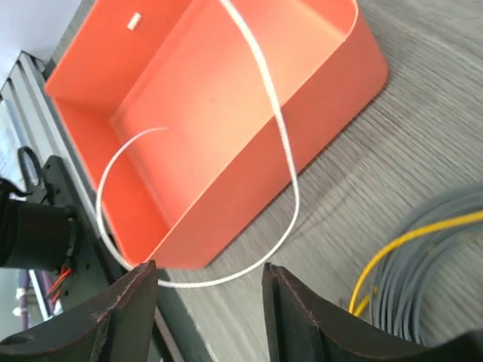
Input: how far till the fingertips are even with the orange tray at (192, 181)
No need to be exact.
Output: approximately 13 cm
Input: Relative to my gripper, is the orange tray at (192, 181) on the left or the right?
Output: left
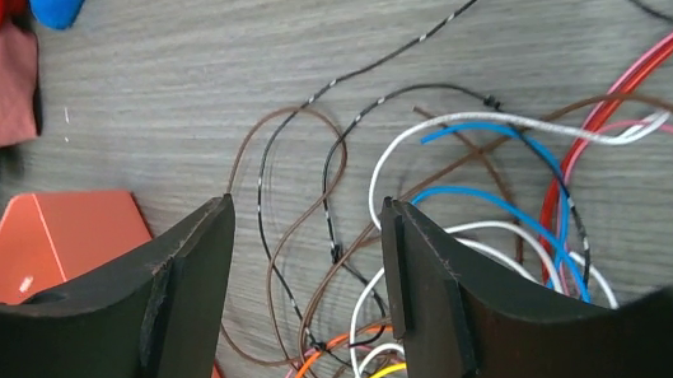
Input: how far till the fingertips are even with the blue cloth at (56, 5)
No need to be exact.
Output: approximately 21 cm
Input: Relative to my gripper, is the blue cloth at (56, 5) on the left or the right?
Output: left
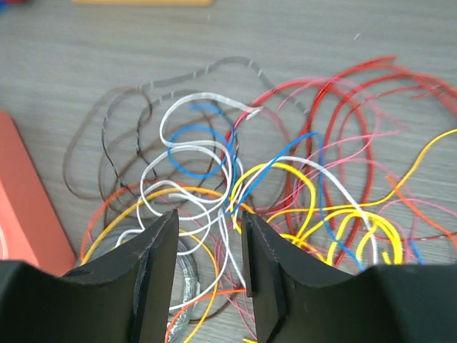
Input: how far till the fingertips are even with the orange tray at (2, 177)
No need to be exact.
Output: approximately 9 cm
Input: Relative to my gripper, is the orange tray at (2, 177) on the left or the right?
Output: left
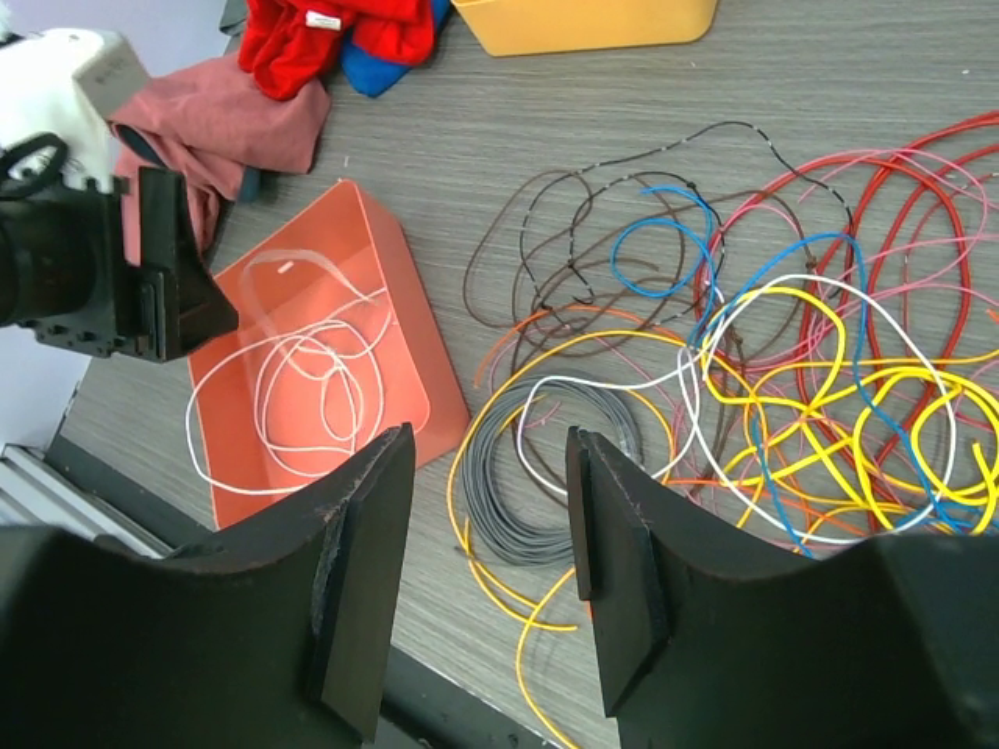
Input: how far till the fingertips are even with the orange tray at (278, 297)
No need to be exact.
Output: approximately 30 cm
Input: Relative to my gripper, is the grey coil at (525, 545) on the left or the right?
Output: right
